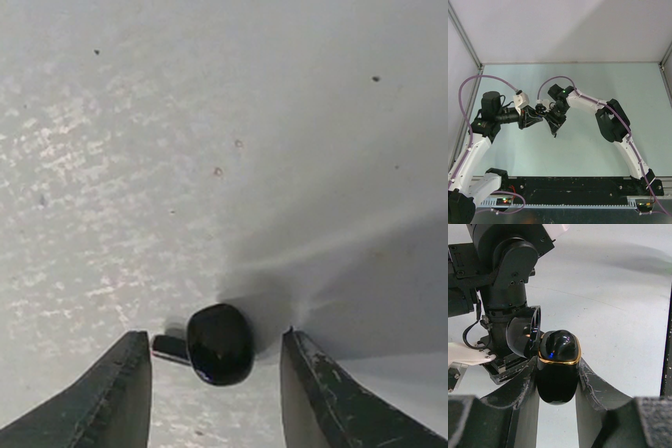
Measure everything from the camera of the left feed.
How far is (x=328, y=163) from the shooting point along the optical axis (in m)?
0.128

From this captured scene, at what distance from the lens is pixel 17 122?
165 mm

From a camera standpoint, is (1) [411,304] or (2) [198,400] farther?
(2) [198,400]

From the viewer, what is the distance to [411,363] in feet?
0.446

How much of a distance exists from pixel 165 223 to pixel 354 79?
0.185ft

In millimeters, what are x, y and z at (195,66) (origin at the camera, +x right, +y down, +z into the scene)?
(-6, -31, 134)

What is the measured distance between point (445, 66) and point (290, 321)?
0.063 m

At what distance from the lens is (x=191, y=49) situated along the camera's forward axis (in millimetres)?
133

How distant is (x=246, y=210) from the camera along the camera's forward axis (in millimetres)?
141

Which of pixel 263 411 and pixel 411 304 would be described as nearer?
pixel 411 304

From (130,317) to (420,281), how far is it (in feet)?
0.254

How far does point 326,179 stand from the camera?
0.129 meters

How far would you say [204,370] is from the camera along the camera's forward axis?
0.155 meters

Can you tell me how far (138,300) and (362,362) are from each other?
58mm

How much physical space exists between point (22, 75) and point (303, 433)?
0.104 m

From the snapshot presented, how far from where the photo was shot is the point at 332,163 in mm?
127

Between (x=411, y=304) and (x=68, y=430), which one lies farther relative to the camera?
(x=411, y=304)

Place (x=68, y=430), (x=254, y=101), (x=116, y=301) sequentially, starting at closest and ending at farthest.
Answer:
(x=68, y=430)
(x=254, y=101)
(x=116, y=301)

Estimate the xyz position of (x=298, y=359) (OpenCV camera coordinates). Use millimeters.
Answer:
(13, 24, 120)

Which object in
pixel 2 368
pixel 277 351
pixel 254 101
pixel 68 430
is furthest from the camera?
pixel 2 368

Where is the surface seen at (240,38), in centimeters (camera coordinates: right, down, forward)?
(0.3, -3.4, 12.7)

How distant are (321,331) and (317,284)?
11 millimetres

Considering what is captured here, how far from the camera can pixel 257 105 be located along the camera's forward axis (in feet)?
0.427
